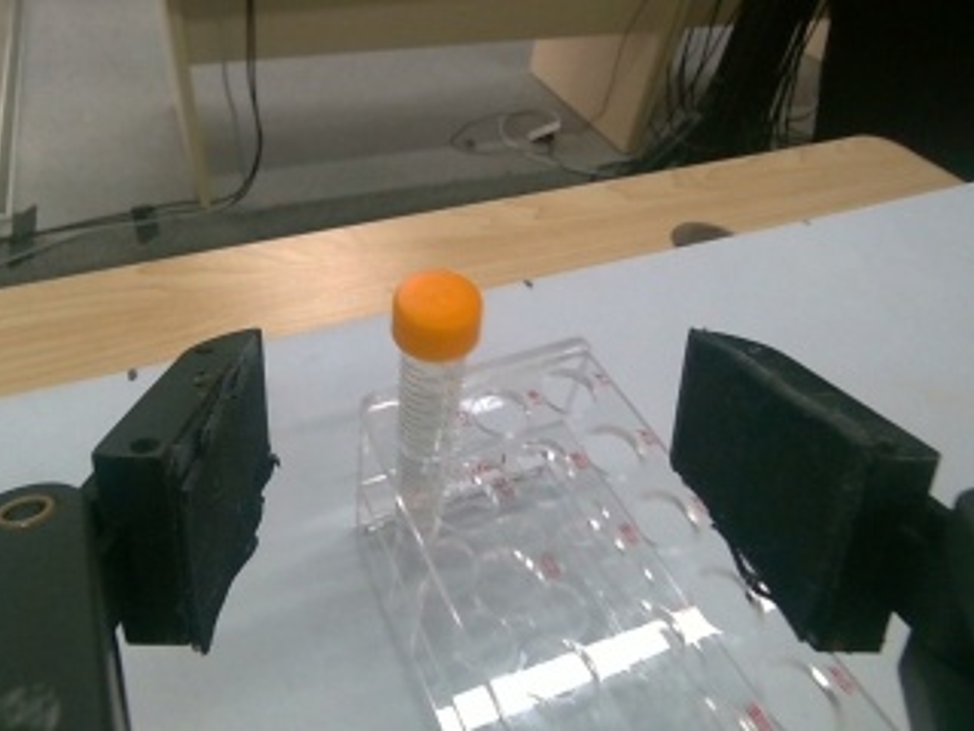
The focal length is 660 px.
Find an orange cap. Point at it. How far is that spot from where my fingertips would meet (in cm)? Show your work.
Where the fingertips would meet: at (460, 409), depth ≈ 11.4 cm
Orange cap: at (439, 296), depth ≈ 15.3 cm
Forward = object depth - fingertip depth = 15.3 - 11.4 = 3.9 cm
Right of the fingertips ≈ -0.1 cm
Down from the fingertips ≈ -2.3 cm
Total distance = sqrt(forward^2 + right^2 + down^2) = sqrt(3.9^2 + (-0.1)^2 + (-2.3)^2) = 4.5 cm
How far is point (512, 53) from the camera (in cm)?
228.8
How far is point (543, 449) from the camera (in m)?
0.189
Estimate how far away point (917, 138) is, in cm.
111.5
